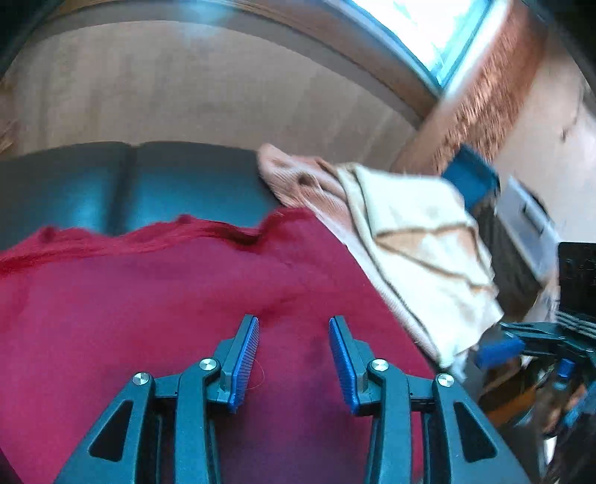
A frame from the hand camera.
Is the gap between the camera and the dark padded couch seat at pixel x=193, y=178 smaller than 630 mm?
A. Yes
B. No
A.
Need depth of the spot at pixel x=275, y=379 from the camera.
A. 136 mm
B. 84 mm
A.
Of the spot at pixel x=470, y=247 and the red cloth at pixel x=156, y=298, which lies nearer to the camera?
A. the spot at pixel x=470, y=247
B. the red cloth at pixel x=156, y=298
B.
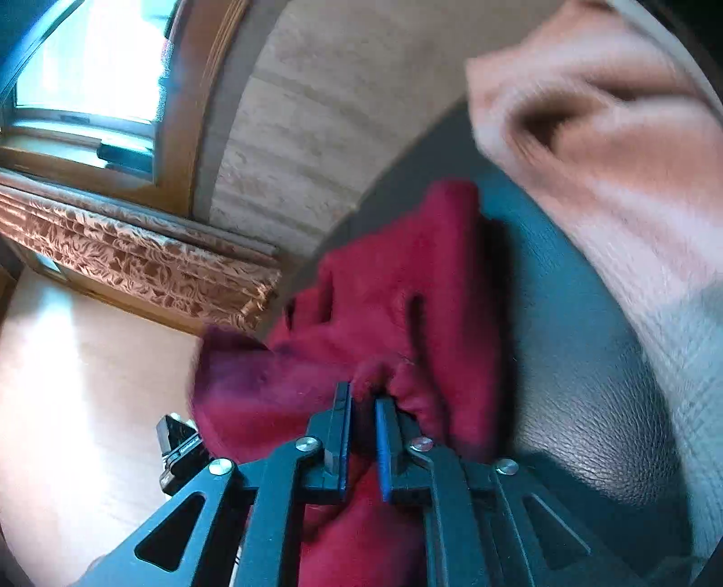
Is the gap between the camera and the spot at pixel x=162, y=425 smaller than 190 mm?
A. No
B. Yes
A.
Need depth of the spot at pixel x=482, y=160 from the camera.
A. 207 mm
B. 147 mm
B.
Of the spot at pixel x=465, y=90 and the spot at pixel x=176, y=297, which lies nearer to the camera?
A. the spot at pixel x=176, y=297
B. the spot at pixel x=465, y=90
B.
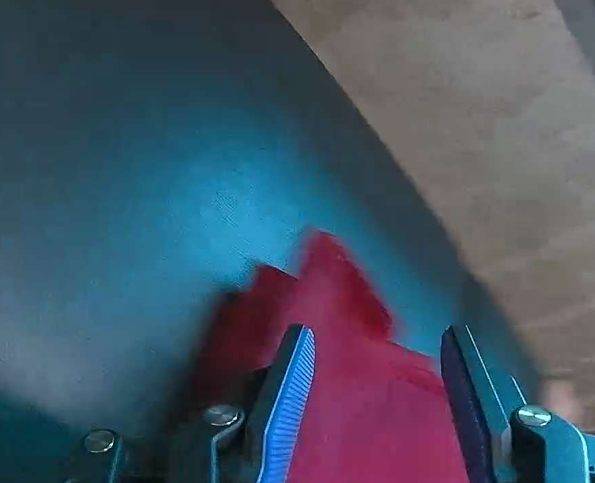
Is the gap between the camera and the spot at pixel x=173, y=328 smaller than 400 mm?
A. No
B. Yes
B.
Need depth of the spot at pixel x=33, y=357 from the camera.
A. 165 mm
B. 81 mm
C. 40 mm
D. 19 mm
A.
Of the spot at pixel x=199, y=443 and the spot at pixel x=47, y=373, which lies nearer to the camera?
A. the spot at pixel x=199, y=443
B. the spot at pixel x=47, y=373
A.
